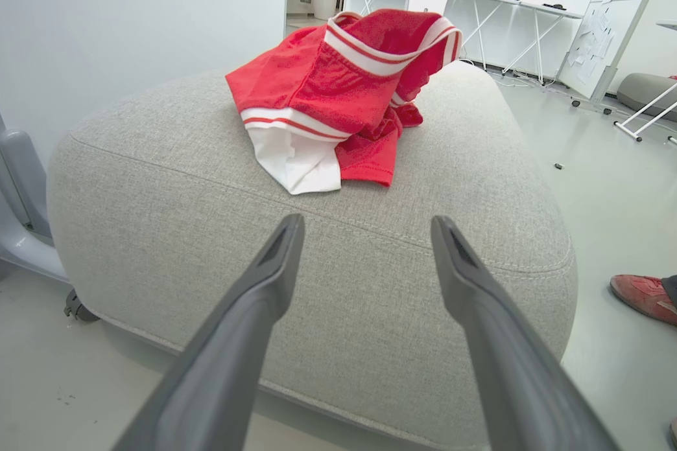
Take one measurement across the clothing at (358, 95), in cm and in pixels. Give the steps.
Real span ≈ 12.8 cm
Edges: (329, 20), (391, 180)
Span in pixels = √((391 - 329)² + (180 - 20)²) = 172 px
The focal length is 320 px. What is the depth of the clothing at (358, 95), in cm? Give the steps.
Depth = focal length × real span / span in pixels = 320 × 12.8 / 172 = 23.8 cm
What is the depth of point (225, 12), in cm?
82.5
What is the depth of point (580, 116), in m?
2.181
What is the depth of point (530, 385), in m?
0.052
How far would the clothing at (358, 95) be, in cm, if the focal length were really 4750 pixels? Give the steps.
Depth = focal length × real span / span in pixels = 4750 × 12.8 / 172 = 353.5 cm
